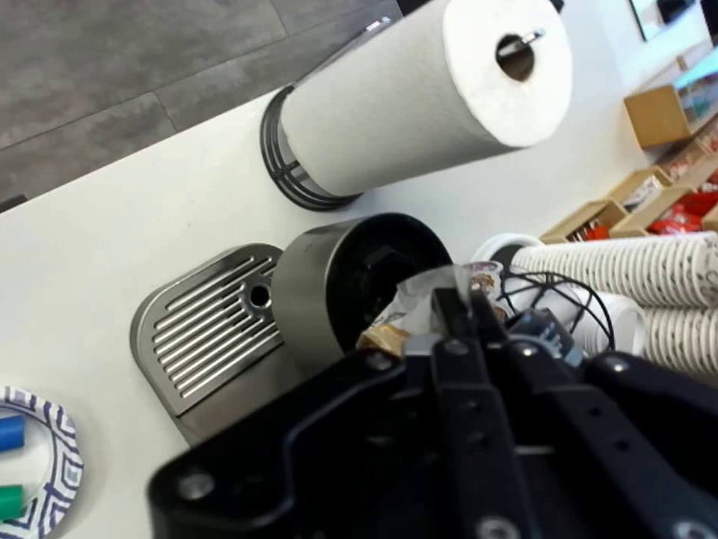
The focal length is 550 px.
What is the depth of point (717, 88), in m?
1.193
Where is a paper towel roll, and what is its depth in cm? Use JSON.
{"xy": [411, 109], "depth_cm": 45.1}
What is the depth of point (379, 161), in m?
0.541
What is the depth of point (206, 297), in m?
0.583
